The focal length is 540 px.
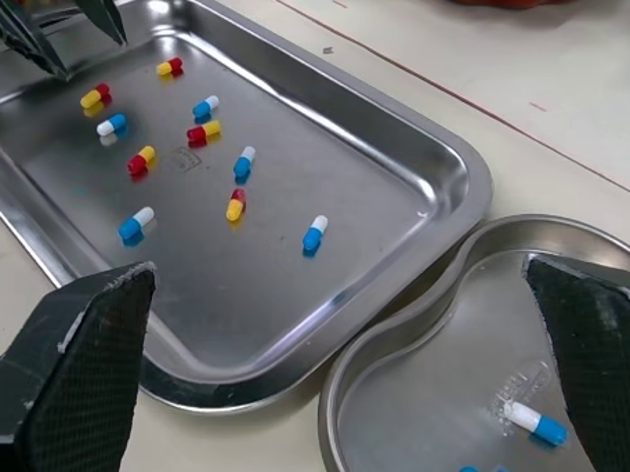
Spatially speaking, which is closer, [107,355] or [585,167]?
[107,355]

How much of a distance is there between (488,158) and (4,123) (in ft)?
0.986

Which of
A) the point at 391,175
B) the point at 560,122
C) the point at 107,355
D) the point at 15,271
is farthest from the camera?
the point at 560,122

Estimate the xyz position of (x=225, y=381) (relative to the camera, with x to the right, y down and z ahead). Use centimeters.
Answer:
(-3.5, 5.6, 20.6)

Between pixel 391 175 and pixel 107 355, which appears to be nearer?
pixel 107 355

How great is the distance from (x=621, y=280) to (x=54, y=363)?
0.258 ft

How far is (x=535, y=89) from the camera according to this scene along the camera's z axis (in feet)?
1.225

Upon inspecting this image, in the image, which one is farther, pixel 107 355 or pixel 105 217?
pixel 105 217

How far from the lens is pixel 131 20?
15.65 inches

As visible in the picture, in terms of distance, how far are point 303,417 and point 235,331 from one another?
0.051m

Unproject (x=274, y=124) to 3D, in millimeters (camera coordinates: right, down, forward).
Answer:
(-26, -70, 343)

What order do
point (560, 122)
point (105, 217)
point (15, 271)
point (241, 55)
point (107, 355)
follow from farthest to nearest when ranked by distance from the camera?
point (241, 55)
point (560, 122)
point (105, 217)
point (15, 271)
point (107, 355)

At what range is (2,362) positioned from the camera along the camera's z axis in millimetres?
63

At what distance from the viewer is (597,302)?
82mm

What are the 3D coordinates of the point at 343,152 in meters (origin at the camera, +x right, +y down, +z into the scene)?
(0.017, -0.050, 0.327)

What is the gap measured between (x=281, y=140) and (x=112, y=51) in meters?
0.161

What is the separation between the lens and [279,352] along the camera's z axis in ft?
0.767

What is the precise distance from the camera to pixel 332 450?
0.614ft

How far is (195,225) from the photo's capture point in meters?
0.284

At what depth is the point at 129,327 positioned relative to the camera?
8.3cm

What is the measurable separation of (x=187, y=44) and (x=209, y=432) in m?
0.301

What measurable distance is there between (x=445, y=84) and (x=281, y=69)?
0.112 meters

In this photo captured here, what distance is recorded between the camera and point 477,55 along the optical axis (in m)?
0.398
